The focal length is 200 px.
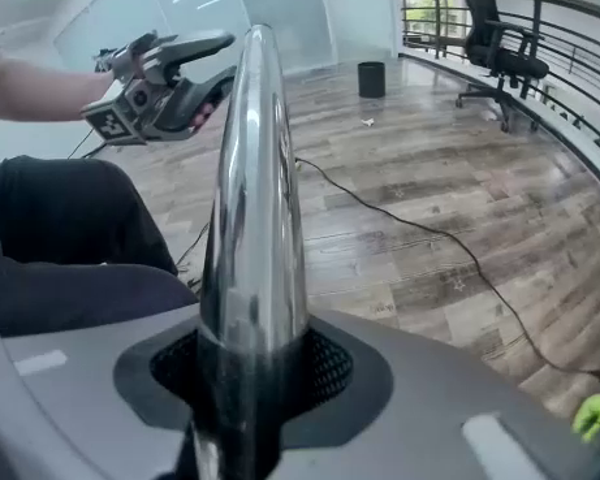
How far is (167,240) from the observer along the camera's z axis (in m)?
0.79

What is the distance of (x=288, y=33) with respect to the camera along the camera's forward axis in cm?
180.2

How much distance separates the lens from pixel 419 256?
2.017 ft

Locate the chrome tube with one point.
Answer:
[255, 182]

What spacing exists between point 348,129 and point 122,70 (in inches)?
47.16

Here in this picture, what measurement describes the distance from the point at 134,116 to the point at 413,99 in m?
1.78

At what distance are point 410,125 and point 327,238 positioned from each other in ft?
3.08

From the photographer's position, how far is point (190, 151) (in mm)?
1271

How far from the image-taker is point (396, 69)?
173.2 centimetres

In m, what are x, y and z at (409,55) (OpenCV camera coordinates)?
(1.771, -2.563, 2.043)

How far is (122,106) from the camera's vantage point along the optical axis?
11.6 centimetres

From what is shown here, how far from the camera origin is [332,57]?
2.17 meters

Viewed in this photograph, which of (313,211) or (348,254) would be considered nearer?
(348,254)

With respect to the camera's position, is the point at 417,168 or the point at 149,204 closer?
the point at 417,168

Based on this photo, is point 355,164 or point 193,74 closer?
point 355,164

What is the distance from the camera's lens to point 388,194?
77.1 cm

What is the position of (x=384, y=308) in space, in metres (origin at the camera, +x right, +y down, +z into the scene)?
(0.241, 0.196, 0.554)

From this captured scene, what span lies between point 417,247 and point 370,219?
0.618ft
